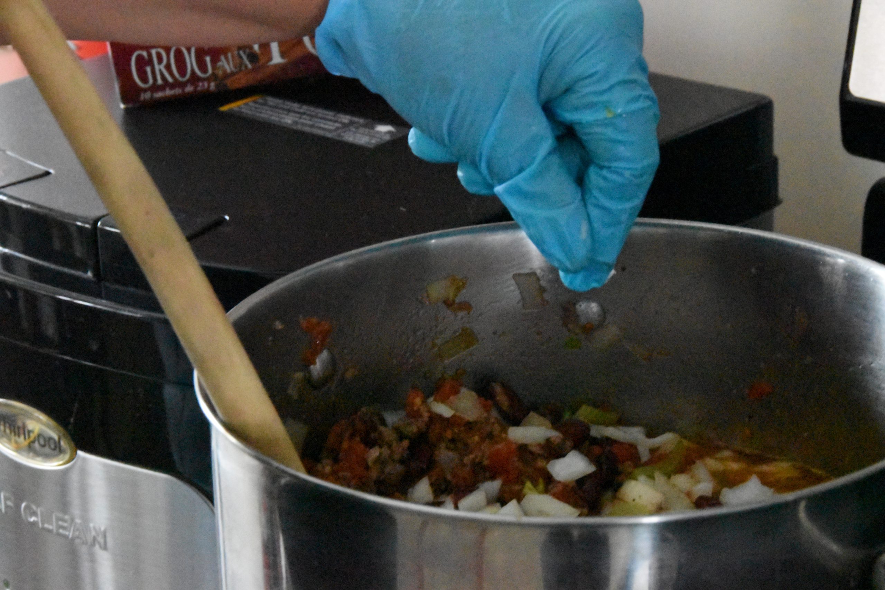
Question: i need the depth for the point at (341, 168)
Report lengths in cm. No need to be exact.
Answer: 71 centimeters.

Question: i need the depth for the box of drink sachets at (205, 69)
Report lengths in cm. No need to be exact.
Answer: 82 centimeters.

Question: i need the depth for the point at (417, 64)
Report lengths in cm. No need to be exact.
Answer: 58 centimeters.

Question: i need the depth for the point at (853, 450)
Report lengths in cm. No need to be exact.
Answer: 62 centimeters.

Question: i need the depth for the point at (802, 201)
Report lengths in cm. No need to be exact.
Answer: 88 centimeters.

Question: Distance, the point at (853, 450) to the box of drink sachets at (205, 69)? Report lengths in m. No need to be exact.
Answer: 0.40 meters.

